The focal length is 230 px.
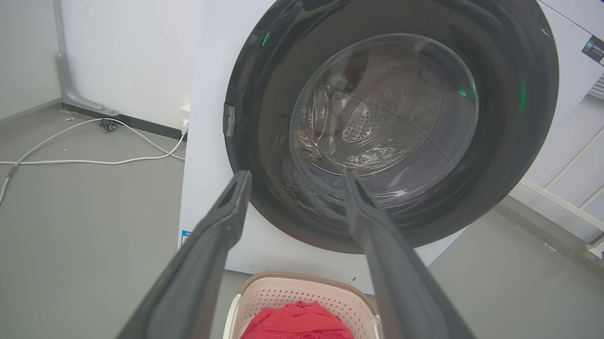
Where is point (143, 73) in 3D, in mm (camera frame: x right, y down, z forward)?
(-639, -364, 925)

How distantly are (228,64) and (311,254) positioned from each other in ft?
1.488

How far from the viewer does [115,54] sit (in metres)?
0.881

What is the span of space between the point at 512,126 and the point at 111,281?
864 mm

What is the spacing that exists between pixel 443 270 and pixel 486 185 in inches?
25.34

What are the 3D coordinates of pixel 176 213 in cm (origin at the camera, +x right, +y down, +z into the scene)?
(-40.0, 16.5, 74.2)

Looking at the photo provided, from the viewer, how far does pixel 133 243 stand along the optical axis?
2.030 feet

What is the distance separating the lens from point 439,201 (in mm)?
435

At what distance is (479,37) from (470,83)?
0.063 meters

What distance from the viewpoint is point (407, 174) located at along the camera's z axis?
0.468m

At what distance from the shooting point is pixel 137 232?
0.649m

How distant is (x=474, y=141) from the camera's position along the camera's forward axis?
1.247ft

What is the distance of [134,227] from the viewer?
2.164 feet

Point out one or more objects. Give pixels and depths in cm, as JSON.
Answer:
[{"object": "basket", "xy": [283, 294], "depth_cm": 52.4}]

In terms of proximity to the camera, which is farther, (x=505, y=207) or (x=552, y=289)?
(x=505, y=207)

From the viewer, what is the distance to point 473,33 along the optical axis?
29.7 cm

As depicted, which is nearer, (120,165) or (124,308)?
(124,308)

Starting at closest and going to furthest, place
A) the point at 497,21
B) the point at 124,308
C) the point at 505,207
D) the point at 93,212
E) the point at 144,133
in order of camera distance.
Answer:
1. the point at 497,21
2. the point at 124,308
3. the point at 93,212
4. the point at 144,133
5. the point at 505,207
